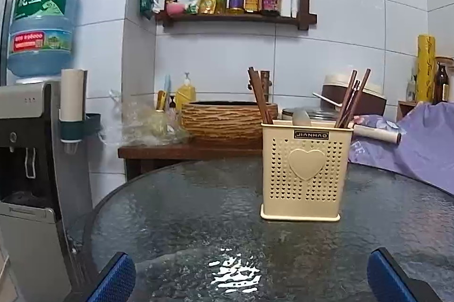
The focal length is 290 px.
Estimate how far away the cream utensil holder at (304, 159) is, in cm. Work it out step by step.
Actual span ≈ 15.4 cm
Edge pixels: (303, 220), (307, 126)
Span in pixels = √((307 - 303)² + (220 - 126)²) = 94 px
Depth = focal length · actual span / span in pixels = 290 · 15.4 / 94 = 47.5 cm
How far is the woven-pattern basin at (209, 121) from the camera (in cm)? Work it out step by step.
Actual span ≈ 14.8 cm
Edge pixels: (221, 101), (221, 142)
Span in pixels = 142 - 101 = 41 px
Depth = focal length · actual span / span in pixels = 290 · 14.8 / 41 = 104.7 cm
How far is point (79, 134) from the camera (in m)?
0.809
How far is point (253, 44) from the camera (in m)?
1.323
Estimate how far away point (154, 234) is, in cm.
40.9
